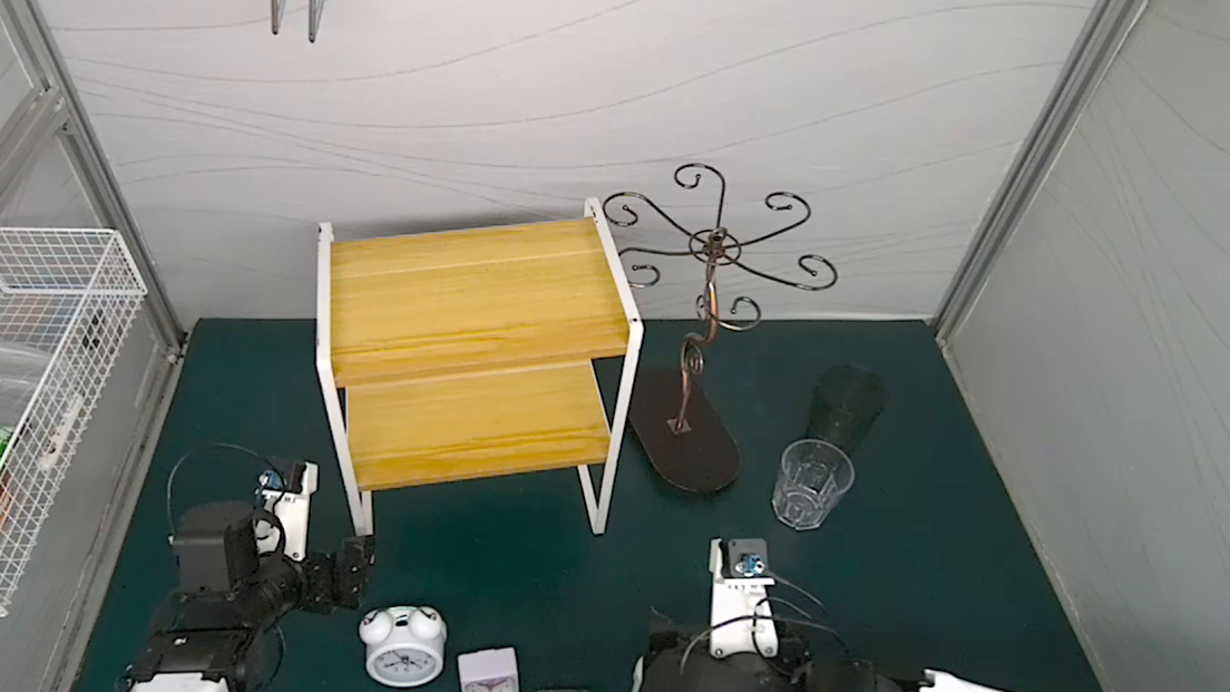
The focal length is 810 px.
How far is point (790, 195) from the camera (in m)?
0.914
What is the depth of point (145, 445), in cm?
115.4
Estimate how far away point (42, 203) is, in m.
0.957
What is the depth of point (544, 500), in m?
1.039
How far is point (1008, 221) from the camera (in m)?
1.101
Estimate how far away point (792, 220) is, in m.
0.893
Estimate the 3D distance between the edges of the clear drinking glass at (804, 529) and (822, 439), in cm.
11.3
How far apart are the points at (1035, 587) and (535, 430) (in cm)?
63.9
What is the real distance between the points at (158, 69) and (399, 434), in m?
0.510
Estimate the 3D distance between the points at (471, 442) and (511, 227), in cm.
23.6
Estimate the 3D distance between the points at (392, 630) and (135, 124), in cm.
68.8
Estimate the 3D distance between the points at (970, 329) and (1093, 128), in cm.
34.2
